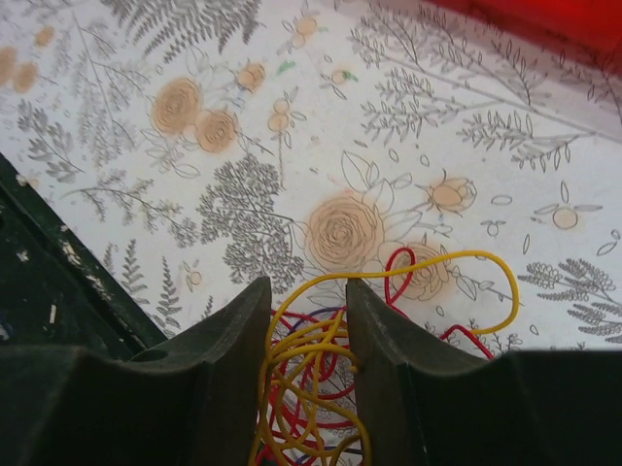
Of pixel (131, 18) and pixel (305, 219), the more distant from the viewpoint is pixel (131, 18).
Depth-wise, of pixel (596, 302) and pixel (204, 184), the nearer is pixel (596, 302).
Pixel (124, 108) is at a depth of 26.8 centimetres.
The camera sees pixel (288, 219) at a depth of 20.6 centimetres.
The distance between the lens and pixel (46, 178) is 28.6 centimetres.
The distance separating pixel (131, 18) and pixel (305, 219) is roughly 21.8 centimetres.
